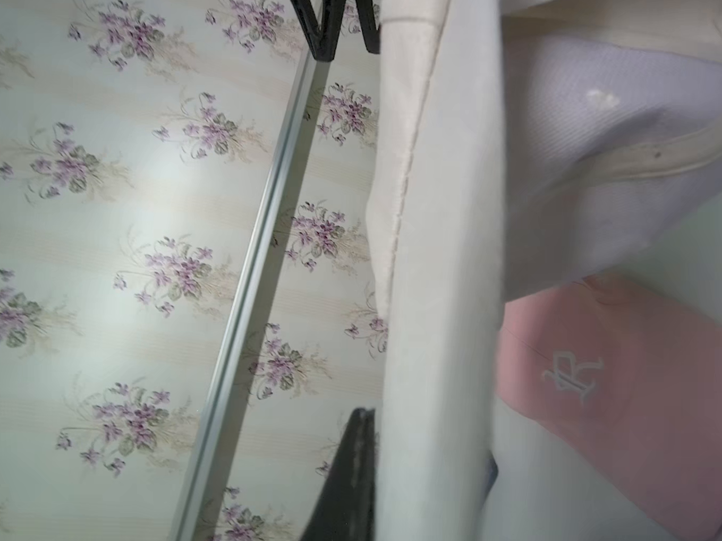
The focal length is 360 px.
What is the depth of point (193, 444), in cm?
54.8
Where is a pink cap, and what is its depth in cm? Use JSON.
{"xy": [627, 372], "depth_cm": 29.9}
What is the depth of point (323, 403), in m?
0.61
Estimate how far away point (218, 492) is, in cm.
55.0
